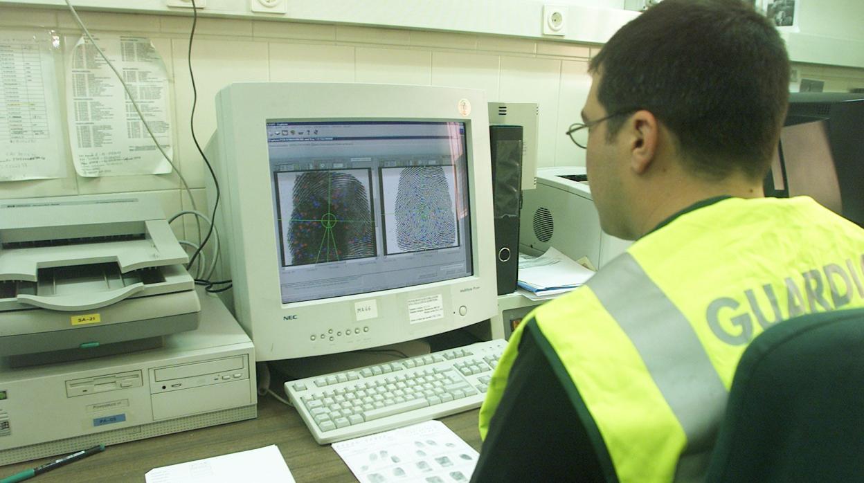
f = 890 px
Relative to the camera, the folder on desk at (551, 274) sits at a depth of 1.85 meters.
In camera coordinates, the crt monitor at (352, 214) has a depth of 1.56 meters.
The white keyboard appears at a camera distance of 1.48 meters.
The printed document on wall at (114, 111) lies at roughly 1.73 meters from the camera.
